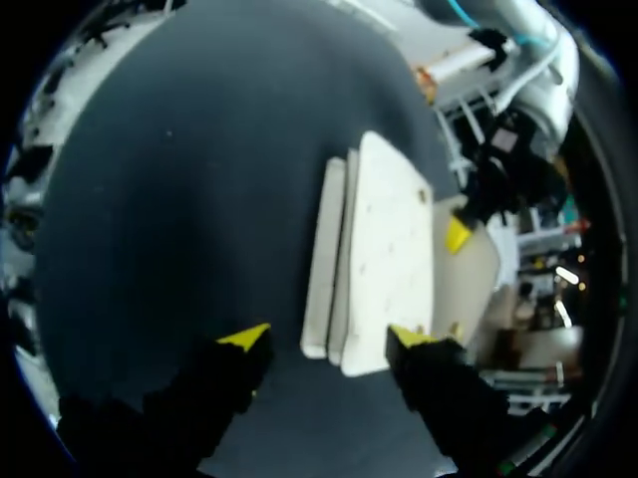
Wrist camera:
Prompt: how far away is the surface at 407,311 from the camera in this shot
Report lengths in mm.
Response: 171

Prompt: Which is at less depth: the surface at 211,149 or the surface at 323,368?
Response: surface at 211,149

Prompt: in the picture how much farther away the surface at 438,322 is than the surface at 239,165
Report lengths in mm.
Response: 59

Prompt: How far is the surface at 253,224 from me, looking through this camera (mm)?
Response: 162

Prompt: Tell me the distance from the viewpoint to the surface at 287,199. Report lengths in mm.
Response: 182

